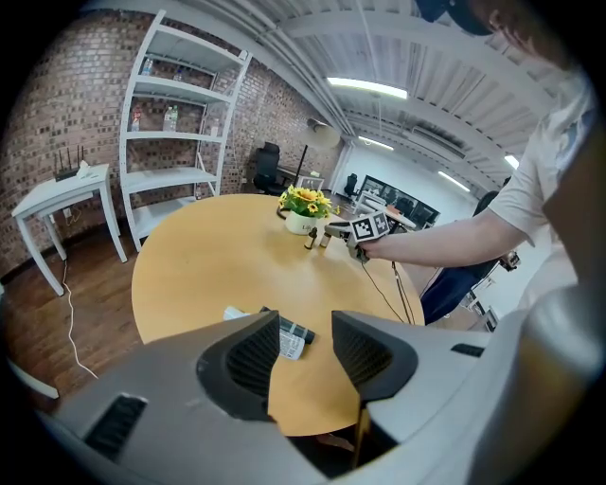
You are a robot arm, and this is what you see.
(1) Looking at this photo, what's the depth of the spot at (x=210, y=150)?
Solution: 1.62 meters
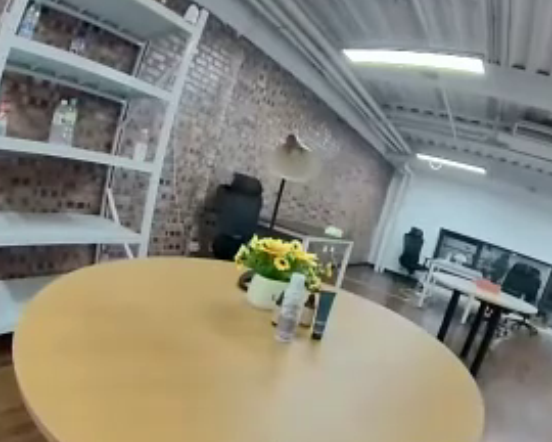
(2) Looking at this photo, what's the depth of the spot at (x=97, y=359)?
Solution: 0.42 meters
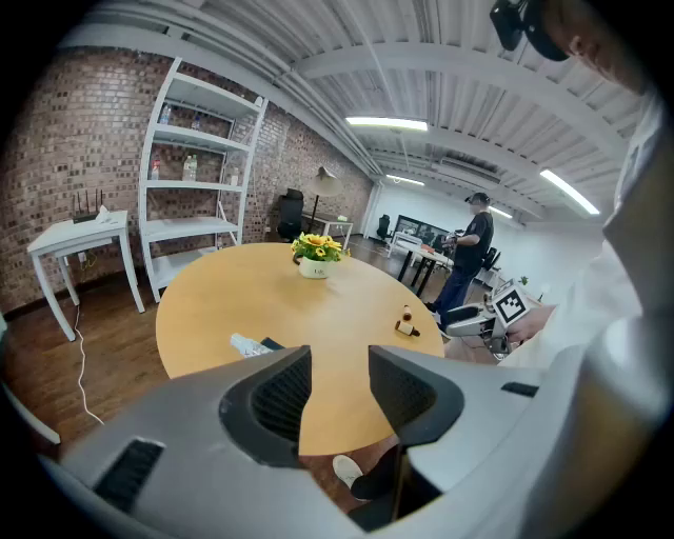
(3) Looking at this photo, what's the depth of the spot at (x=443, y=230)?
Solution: 5.03 meters
